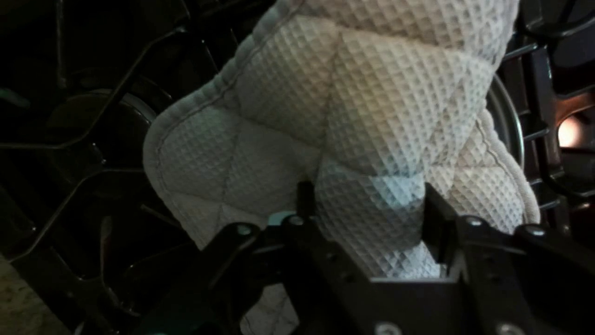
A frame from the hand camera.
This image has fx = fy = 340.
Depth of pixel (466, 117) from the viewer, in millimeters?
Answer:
roughly 141 mm
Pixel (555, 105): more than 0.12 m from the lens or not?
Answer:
yes
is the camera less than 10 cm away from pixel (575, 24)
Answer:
no
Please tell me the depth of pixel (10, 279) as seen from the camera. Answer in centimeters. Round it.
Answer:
roughly 36 cm
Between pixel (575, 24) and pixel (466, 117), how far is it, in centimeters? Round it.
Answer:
roughly 16 cm
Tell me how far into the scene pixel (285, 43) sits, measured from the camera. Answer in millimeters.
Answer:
roughly 136 mm
